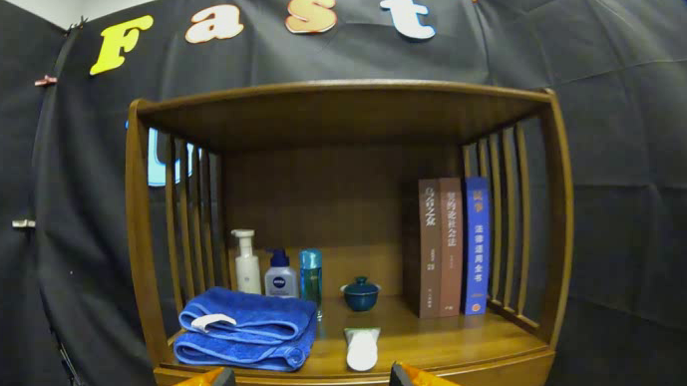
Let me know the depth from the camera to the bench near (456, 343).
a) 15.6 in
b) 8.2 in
a
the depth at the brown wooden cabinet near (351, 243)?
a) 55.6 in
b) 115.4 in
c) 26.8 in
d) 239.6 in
c
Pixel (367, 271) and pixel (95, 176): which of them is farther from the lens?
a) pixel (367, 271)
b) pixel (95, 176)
b
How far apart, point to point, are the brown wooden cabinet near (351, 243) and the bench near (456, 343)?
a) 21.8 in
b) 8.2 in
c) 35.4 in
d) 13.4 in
d
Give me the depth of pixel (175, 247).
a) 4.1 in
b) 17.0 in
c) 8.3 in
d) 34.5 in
b
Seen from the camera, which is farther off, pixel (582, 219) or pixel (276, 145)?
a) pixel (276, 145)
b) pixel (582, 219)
b
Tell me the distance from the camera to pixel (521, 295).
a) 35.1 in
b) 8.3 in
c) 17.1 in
c
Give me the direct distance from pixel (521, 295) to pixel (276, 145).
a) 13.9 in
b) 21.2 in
b
